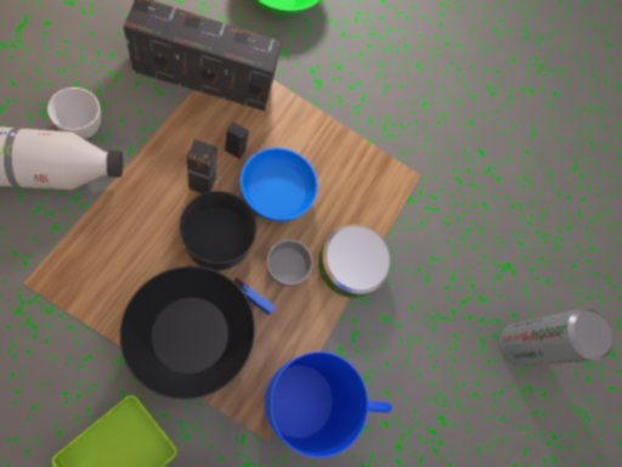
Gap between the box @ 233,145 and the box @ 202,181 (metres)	0.039 m
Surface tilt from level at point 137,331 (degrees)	55 degrees
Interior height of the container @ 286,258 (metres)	0.021 m
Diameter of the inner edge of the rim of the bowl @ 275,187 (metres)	0.090 m
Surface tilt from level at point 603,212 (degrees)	0 degrees
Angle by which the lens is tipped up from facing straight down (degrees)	21 degrees
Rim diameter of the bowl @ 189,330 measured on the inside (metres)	0.134 m
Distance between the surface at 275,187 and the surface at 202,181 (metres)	0.095 m
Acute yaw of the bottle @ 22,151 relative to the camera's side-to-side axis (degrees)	1 degree
